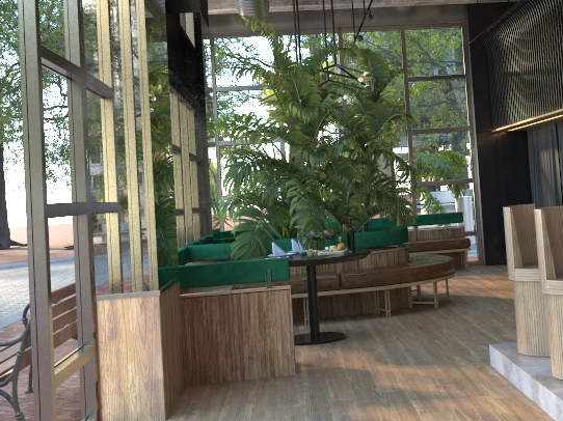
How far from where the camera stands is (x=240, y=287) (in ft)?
30.3

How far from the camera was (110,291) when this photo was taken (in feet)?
19.2

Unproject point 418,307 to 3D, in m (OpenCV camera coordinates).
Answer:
(1.46, 1.04, 9.86)

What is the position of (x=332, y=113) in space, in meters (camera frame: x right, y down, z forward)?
(0.57, -1.08, 10.28)

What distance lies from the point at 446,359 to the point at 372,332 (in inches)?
64.8

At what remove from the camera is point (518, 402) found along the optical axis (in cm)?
535

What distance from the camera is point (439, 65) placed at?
1401 centimetres

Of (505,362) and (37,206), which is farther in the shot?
(505,362)

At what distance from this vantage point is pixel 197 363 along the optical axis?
685 cm

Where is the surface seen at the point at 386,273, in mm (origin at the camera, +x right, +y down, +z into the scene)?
(1056, 630, 9271)

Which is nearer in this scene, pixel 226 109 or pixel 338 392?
pixel 338 392

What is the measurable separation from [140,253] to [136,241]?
0.26 ft

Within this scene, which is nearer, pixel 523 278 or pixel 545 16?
pixel 523 278

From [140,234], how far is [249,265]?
1.23m

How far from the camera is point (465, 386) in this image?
19.4ft

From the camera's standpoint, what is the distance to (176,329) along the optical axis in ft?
21.5

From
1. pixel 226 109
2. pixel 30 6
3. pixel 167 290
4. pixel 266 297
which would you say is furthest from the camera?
pixel 226 109

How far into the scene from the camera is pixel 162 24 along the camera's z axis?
6.64 m

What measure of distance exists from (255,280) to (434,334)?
1992mm

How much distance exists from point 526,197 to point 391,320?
5.57 meters

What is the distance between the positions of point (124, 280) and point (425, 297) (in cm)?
553

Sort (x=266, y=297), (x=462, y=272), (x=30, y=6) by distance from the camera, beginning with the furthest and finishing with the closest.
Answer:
(x=462, y=272), (x=266, y=297), (x=30, y=6)

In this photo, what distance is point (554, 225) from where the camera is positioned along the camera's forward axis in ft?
17.8
